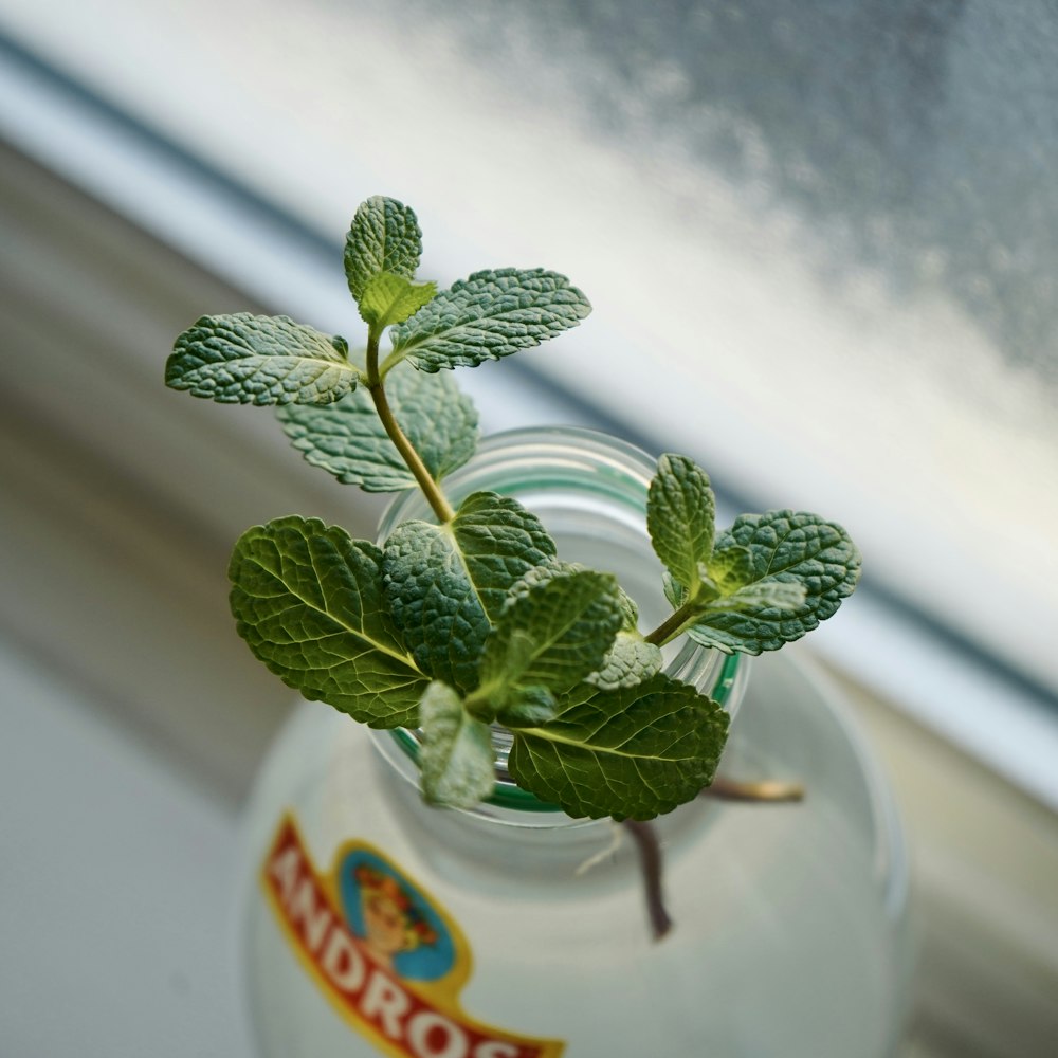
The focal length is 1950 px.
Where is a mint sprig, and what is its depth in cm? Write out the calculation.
Pixel: (488, 555)
Edge pixels: (202, 317), (715, 762)
Apparent size = √((715 - 202)² + (762 - 317)²) = 679 px
True size ≈ 6.7 cm
Distance from the camera = focal length · true size / apparent size = 1950 · 6.7 / 679 = 19.2 cm
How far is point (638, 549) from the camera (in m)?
0.242
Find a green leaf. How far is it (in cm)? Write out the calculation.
Pixel: (622, 750)
Edge pixels: (510, 771), (726, 731)
Apparent size = √((726 - 510)² + (771 - 731)²) = 220 px
True size ≈ 2.1 cm
Distance from the camera = focal length · true size / apparent size = 1950 · 2.1 / 220 = 18.6 cm
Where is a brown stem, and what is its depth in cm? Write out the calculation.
Pixel: (651, 874)
Edge pixels: (637, 820), (662, 936)
Apparent size = √((662 - 637)² + (936 - 820)²) = 119 px
True size ≈ 1.4 cm
Distance from the camera = focal length · true size / apparent size = 1950 · 1.4 / 119 = 22.9 cm
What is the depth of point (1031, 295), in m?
0.295
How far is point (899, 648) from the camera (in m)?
0.319
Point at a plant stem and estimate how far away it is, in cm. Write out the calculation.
Pixel: (402, 439)
Edge pixels: (368, 335), (444, 522)
Apparent size = √((444 - 368)² + (522 - 335)²) = 202 px
True size ≈ 2.0 cm
Distance from the camera = focal length · true size / apparent size = 1950 · 2.0 / 202 = 19.3 cm
